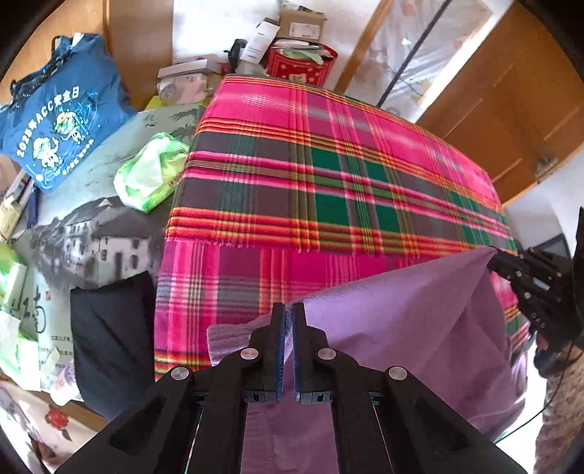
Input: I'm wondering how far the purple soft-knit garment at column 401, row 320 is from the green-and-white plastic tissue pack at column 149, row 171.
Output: I'd say 379 millimeters.
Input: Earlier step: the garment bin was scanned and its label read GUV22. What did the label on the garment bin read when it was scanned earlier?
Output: GUV22
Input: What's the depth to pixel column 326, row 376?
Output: It's roughly 70 millimeters from the lens.
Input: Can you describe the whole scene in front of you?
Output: A purple piece of fabric is stretched out over a pink, green and yellow plaid cloth on a table. To the left are a blue printed bag, green-and-white plastic packs and other dark items, with a red basket and boxes at the top. A second black robot arm reaches in from the right.
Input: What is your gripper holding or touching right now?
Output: The black gripper at the bottom is at the purple fabric and appears to be gripping it.
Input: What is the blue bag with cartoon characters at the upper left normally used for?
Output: Carrying things
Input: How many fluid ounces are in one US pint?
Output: 16 fluid ounces
